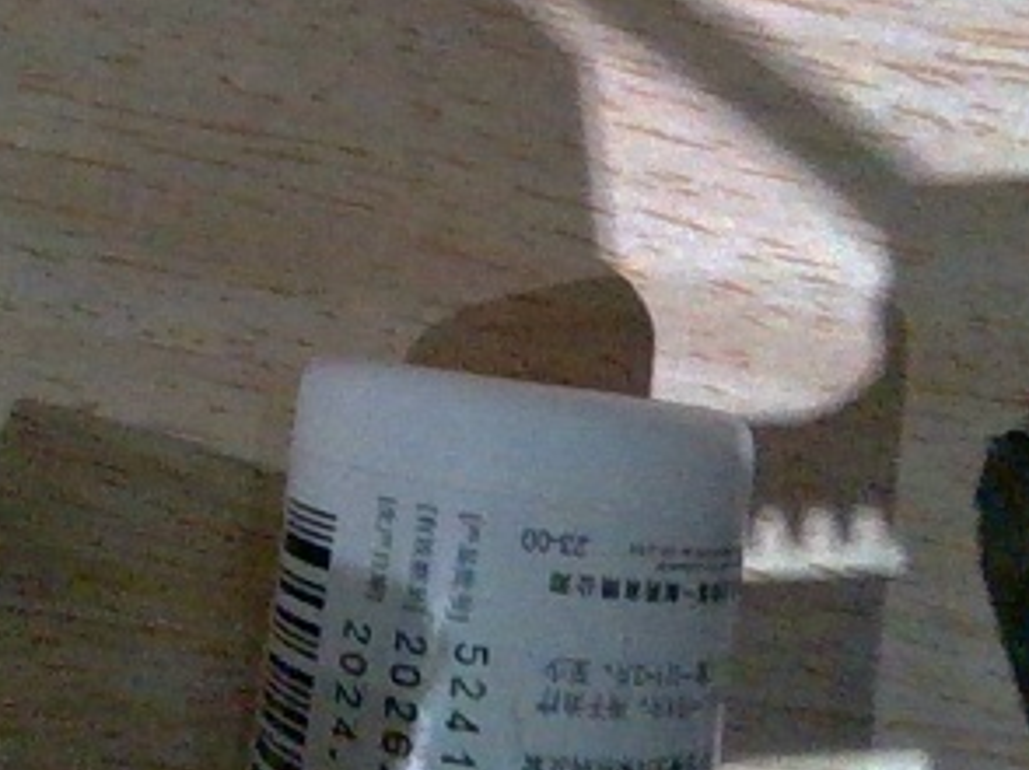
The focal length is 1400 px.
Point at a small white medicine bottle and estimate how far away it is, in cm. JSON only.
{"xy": [491, 705], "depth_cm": 8.0}
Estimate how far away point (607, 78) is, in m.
0.112
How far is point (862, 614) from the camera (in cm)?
10.8
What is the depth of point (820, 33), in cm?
11.4
